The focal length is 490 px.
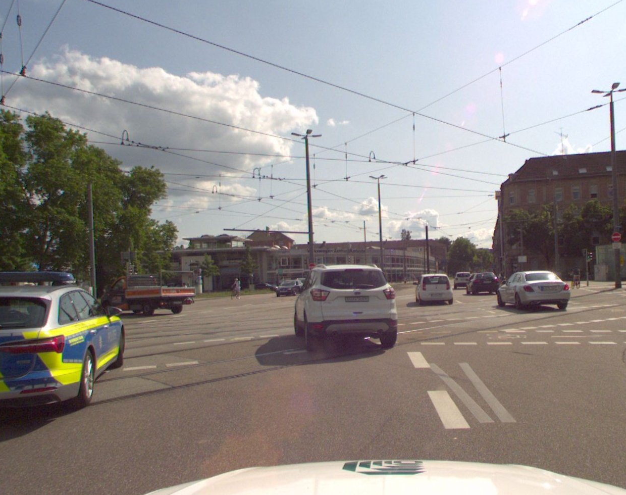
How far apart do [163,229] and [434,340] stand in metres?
62.5

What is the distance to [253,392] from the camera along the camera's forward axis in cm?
648

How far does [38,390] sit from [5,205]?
5029 cm

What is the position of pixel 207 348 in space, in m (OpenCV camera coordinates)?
(-2.20, 2.17, 10.84)

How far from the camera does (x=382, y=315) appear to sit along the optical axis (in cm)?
881

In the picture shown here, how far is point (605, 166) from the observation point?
70.5m

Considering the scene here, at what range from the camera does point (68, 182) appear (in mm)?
53030

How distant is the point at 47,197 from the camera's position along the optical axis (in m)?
55.4

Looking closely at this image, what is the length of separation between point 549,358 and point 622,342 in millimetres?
2650

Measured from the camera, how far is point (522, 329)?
11439 mm

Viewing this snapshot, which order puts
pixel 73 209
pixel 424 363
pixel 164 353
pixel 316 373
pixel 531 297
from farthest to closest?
pixel 73 209 → pixel 531 297 → pixel 164 353 → pixel 424 363 → pixel 316 373

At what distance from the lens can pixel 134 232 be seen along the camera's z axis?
6404 centimetres

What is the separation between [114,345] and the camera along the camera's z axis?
808cm

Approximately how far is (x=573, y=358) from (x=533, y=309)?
32.8ft

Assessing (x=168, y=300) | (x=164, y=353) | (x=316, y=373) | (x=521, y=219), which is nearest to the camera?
(x=316, y=373)

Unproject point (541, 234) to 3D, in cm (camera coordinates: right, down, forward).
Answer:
(3570, -199, 7211)

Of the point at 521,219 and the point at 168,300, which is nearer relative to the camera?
the point at 168,300

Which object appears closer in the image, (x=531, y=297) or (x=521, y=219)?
(x=531, y=297)

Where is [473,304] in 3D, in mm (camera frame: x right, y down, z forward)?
(7523, 2611, 21886)

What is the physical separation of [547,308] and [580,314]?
9.56 feet

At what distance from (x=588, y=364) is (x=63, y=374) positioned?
7.11m

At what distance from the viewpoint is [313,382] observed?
6.79m

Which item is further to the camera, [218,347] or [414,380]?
[218,347]
